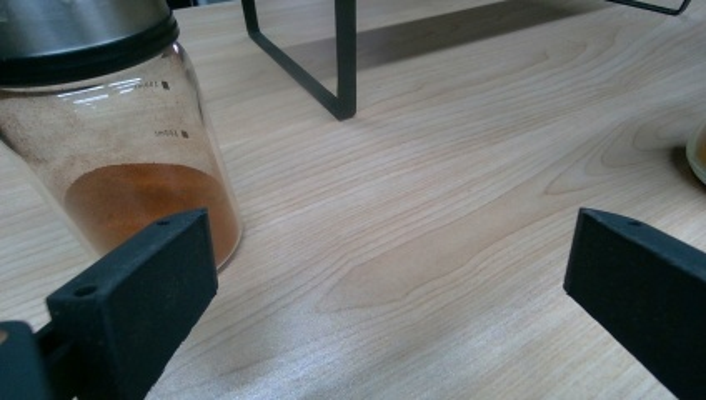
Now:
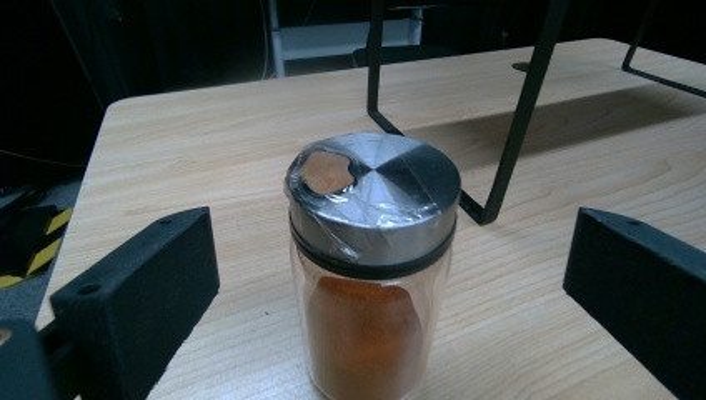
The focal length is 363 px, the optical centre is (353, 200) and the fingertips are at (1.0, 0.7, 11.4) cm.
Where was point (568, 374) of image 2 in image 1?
[394, 238]
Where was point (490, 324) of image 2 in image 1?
[324, 204]
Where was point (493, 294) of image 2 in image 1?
[336, 178]
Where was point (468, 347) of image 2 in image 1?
[294, 226]
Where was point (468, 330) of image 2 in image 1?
[299, 212]
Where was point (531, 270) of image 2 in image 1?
[383, 153]
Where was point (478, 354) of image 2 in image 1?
[303, 231]
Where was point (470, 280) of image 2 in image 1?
[313, 169]
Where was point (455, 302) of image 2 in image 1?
[291, 189]
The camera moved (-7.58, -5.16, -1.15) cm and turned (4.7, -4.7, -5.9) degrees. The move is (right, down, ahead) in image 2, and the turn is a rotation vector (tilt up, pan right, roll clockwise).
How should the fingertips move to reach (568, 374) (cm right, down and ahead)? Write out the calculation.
Same point in image 1: (394, 238)
Lens distortion: small
Corrected for the turn = (394, 238) rotated by (-4.7, 4.7, 5.9) degrees = (419, 275)
Parallax in x = 419 − 568 = -149 px
Pixels from centre = 419 − 353 = 66 px
Depth = (focal length × move right − pixels from centre × move ahead) ÷ parallax = (363 × (-7.58) − 66 × (-1.15)) ÷ (-149) = (-2751.54 − (-75.9)) ÷ (-149) = -2675.64 ÷ (-149) = 18.0 cm
Right of the camera ≈ 10.9 cm
Down from the camera ≈ 8.6 cm
Offset = (right, down, depth) − fingertips = (10.9, 8.6, 18.0) − (1.0, 0.7, 11.4) = (9.9, 7.9, 6.6) cm
Would closing now pinch that exact spot? no
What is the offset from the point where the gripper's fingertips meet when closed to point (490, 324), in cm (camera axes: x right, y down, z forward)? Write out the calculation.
Same point in image 1: (324, 204)
Lens distortion: small
Corrected for the turn = (324, 204) rotated by (-4.7, 4.7, 5.9) degrees = (352, 232)
Parallax in x = 352 − 490 = -138 px
Pixels from centre = 352 − 353 = -1 px
Depth = (focal length × move right − pixels from centre × move ahead) ÷ parallax = (363 × (-7.58) − (-1) × (-1.15)) ÷ (-138) = (-2751.54 − 1.15) ÷ (-138) = -2752.69 ÷ (-138) = 19.9 cm
Right of the camera = (x − centre x) × depth ÷ focal length = (490 − 353) × 19.9 ÷ 363 = 7.5 cm
Down from the camera = (y − centre y) × depth ÷ focal length = (324 − 200) × 19.9 ÷ 363 = 6.8 cm
Offset = (right, down, depth) − fingertips = (7.5, 6.8, 19.9) − (1.0, 0.7, 11.4) = (6.5, 6.1, 8.5) cm
Would closing now pinch that exact spot? no
